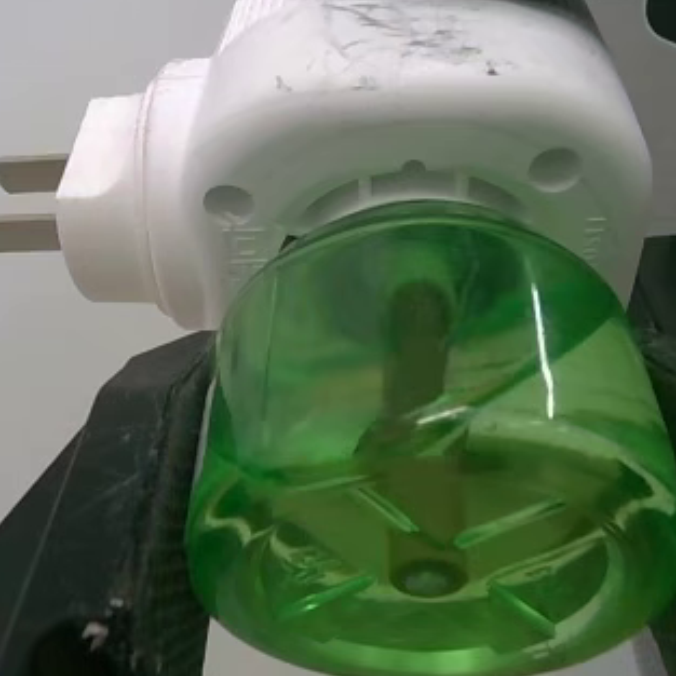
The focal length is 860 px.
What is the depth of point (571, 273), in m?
0.08
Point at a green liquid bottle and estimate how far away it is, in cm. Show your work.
Position in the image: (433, 445)
Edge pixels: (204, 443), (670, 443)
Size in pixels = 670 - 204 = 466 px
Physical size ~ 3.7 cm
Distance from the camera = focal length * physical size / size in pixels = 860 * 3.7 / 466 = 6.8 cm
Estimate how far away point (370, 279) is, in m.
0.07
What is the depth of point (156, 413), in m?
0.07
